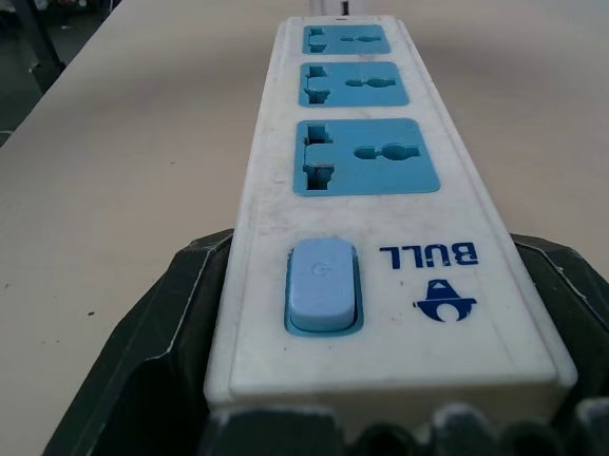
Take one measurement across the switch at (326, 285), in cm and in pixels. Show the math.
Actual span ≈ 1.0 cm
Opposite edges: (288, 285), (354, 285)
Span in the image = 354 - 288 = 66 px
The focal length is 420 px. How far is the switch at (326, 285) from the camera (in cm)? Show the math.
Distance from the camera = focal length × actual span / span in the image = 420 × 1.0 / 66 = 6.4 cm
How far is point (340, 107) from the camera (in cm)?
12.1
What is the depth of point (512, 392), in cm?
6.0
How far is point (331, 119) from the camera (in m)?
0.12
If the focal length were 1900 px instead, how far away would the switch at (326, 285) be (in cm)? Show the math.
Distance from the camera = focal length × actual span / span in the image = 1900 × 1.0 / 66 = 28.8 cm
